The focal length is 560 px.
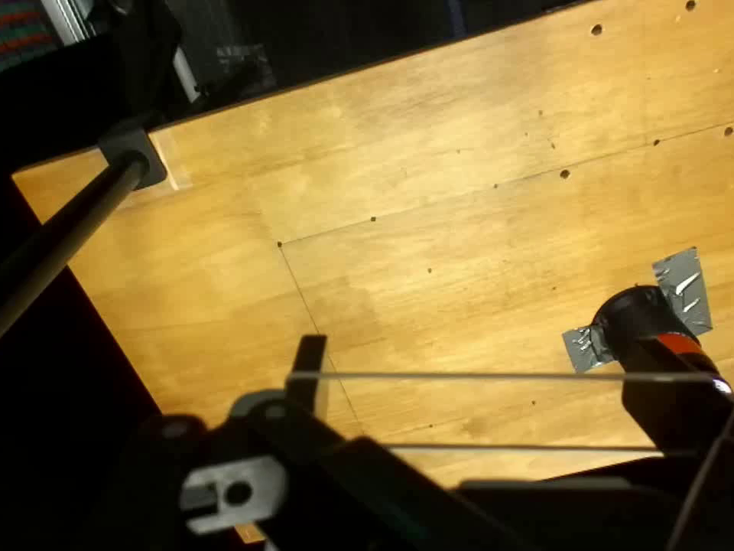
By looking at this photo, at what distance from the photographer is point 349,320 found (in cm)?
64.3

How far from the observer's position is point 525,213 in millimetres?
579

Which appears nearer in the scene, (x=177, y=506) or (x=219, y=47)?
(x=177, y=506)

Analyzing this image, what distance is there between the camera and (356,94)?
517 mm

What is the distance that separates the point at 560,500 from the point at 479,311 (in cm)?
55.4

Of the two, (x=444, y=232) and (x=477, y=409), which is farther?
(x=477, y=409)

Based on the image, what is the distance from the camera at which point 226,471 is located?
0.362 feet

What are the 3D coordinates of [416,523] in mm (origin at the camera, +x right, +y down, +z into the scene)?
(7, 35, 78)

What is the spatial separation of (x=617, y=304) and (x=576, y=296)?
0.048 meters

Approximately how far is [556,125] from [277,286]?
33.0cm

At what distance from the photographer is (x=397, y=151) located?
1.787 ft

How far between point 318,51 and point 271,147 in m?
0.786

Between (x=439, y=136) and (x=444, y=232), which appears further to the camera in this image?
(x=444, y=232)

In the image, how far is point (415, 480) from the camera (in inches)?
3.47

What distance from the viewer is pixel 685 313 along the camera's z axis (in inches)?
25.46

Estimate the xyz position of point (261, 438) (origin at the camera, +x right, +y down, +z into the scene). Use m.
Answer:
(-0.020, 0.031, 0.108)

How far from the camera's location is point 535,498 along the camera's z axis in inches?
3.65

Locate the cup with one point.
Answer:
[678,343]

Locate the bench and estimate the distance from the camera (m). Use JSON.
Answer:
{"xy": [416, 154], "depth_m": 0.546}
